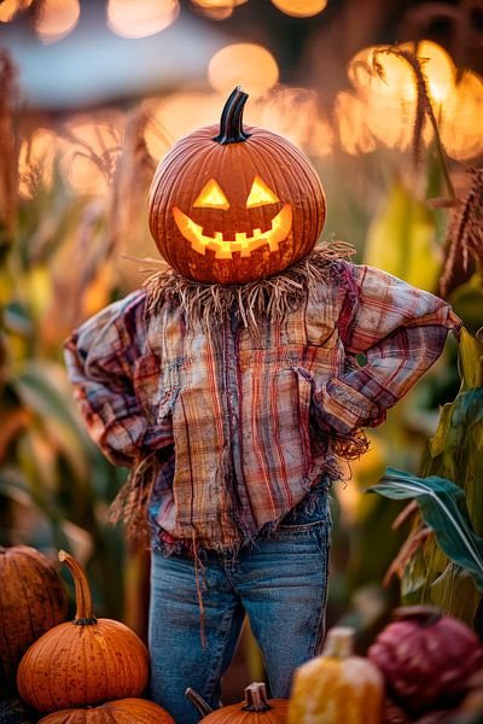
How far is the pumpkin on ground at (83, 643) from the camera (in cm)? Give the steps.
Edges: (62, 551), (62, 710)
Real size ~ 24.4 cm
Apparent size = 710 - 551 = 159 px
Focal length ~ 1680 px
Distance from the camera = focal length * real size / apparent size = 1680 * 24.4 / 159 = 257.8 cm
